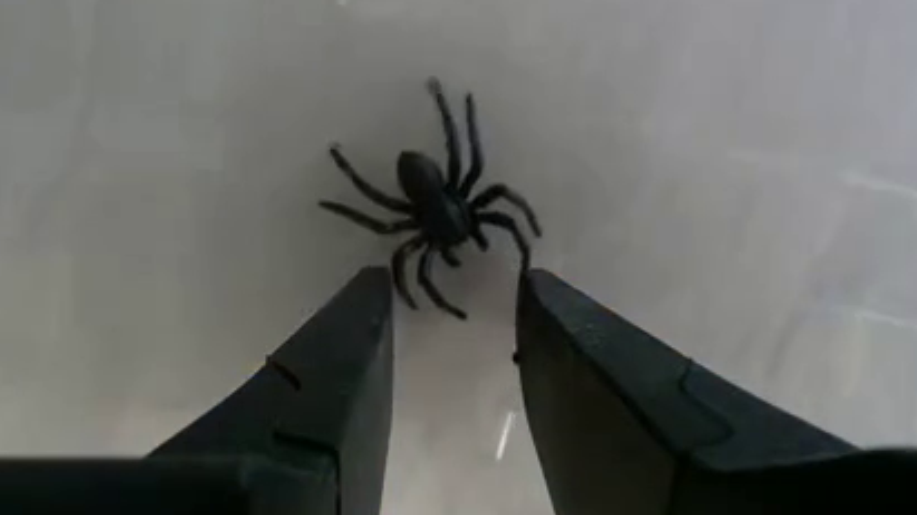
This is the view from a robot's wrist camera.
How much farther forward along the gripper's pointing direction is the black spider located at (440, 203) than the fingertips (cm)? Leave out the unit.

0.5

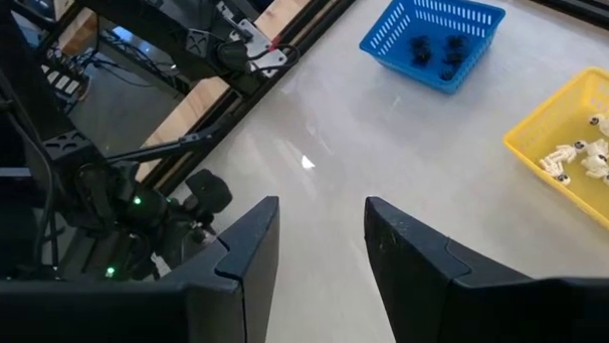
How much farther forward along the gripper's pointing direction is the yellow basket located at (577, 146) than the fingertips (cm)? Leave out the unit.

23.0

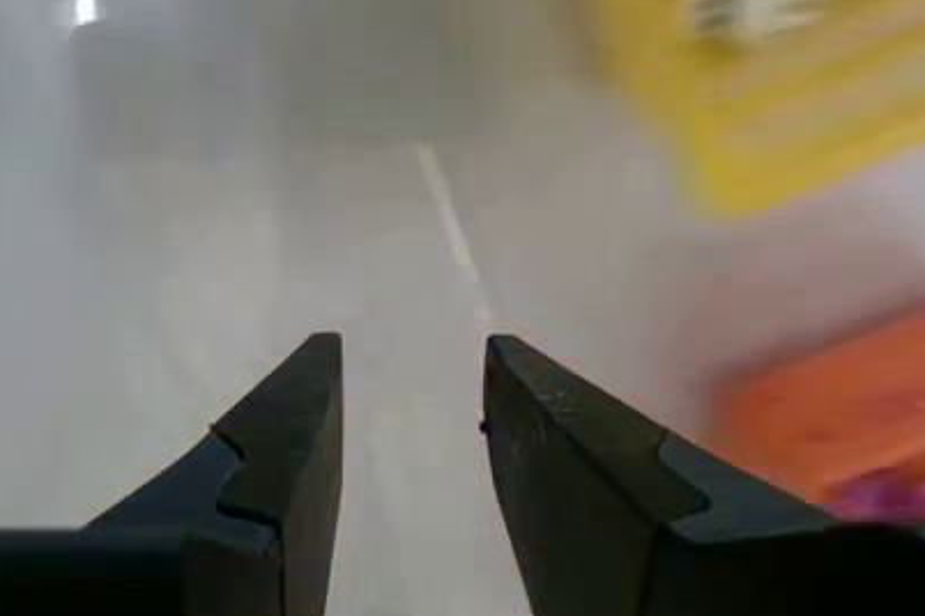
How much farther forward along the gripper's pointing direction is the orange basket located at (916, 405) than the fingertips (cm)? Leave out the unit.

7.1

